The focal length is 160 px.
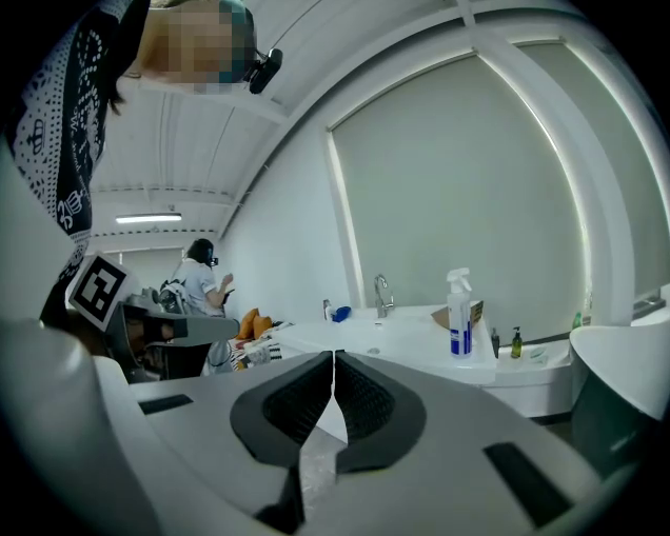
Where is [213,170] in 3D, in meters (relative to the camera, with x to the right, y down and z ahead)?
(-1.814, -1.474, 1.798)

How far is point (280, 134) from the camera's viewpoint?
1413 mm

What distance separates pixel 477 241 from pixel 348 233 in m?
0.876

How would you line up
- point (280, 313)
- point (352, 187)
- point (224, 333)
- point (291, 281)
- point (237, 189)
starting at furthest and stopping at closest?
point (237, 189) > point (280, 313) > point (291, 281) > point (352, 187) > point (224, 333)

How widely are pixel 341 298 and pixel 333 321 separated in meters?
0.182

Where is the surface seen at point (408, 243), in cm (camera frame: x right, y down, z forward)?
(48.0, -16.1, 97.1)

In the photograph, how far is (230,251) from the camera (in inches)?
124.23

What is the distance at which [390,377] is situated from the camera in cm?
7.0

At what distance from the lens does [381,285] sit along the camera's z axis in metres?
1.010

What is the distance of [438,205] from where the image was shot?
0.824 meters

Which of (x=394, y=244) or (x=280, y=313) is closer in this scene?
(x=394, y=244)

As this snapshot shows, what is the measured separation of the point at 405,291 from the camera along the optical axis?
99.8cm

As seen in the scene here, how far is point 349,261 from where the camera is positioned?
1.154m

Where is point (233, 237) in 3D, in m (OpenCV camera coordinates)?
(-2.131, -0.650, 2.951)

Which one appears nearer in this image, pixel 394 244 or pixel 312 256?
pixel 394 244

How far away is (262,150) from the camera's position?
5.340 ft

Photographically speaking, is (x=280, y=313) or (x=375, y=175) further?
(x=280, y=313)

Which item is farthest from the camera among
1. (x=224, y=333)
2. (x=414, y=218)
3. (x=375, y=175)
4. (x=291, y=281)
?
(x=291, y=281)

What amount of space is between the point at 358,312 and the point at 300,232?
88.4 cm

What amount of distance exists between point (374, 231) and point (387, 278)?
359 mm

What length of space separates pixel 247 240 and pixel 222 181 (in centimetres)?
110.5

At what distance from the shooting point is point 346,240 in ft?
3.865
